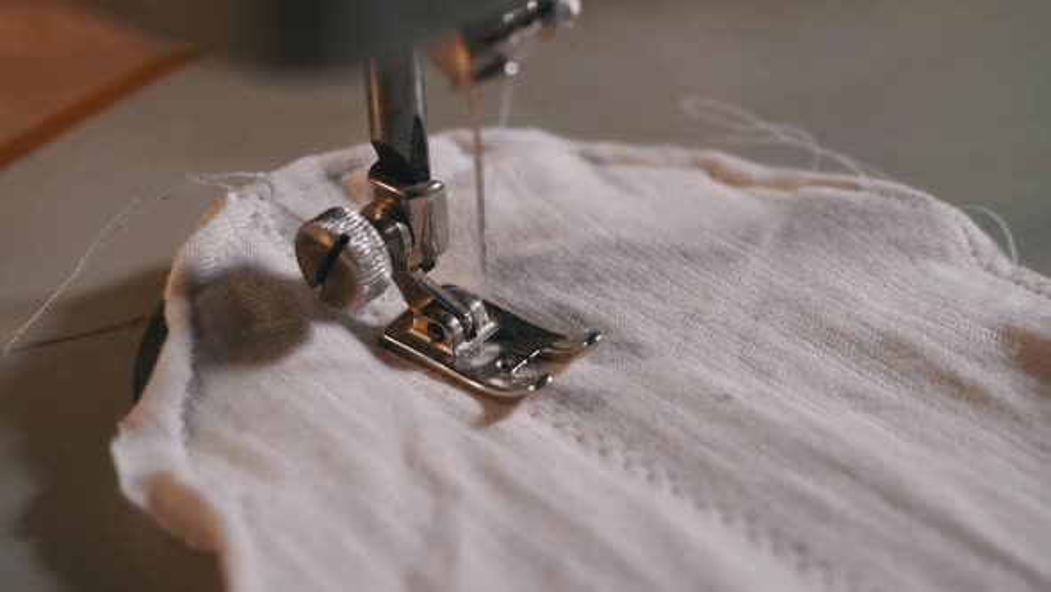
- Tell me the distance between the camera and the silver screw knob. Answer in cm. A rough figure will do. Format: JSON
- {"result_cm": 21}
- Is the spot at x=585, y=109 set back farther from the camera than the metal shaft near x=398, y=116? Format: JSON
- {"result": true}
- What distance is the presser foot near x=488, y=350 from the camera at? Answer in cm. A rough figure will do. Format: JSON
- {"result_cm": 23}
